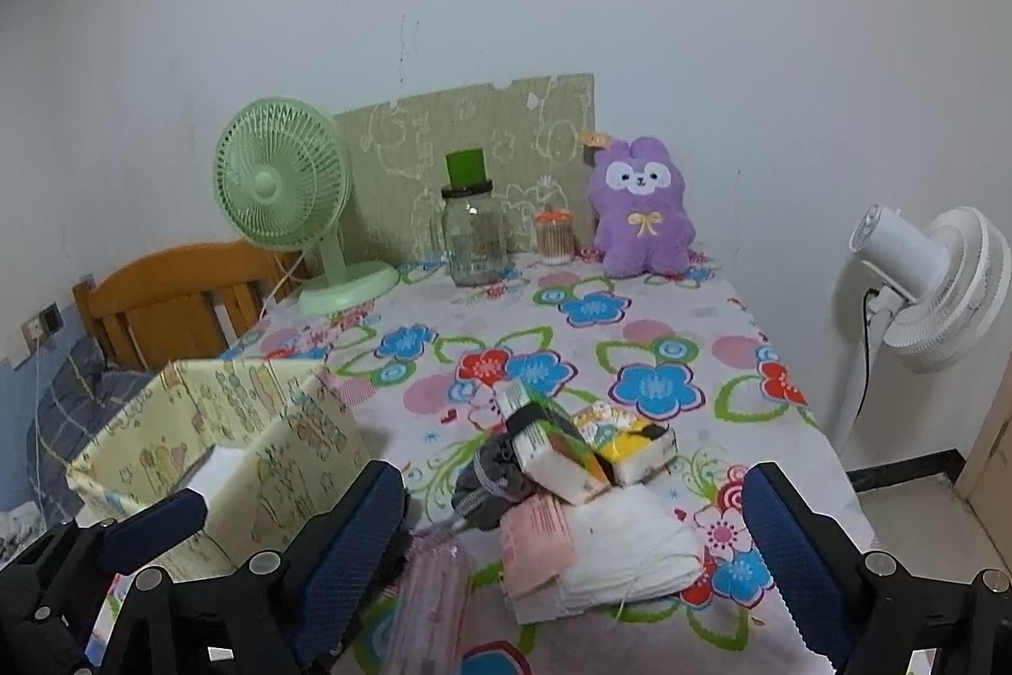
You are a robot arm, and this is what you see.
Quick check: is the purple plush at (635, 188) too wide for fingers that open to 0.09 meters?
yes

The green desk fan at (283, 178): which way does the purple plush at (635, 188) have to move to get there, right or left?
left

